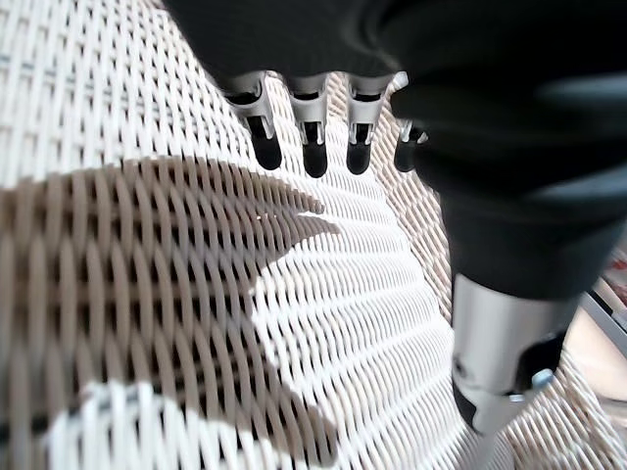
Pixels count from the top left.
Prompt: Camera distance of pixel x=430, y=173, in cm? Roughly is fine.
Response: Seen from the camera, pixel x=430, y=173 lies at a depth of 6 centimeters.

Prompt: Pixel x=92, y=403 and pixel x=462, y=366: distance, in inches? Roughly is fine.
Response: In the real scene, pixel x=92, y=403 and pixel x=462, y=366 are separated by 4 inches, point to point.

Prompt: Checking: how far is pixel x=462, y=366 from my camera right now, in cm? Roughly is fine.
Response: The estimated depth of pixel x=462, y=366 from the camera is 8 centimeters.

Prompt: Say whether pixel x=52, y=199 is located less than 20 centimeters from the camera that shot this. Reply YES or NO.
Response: YES

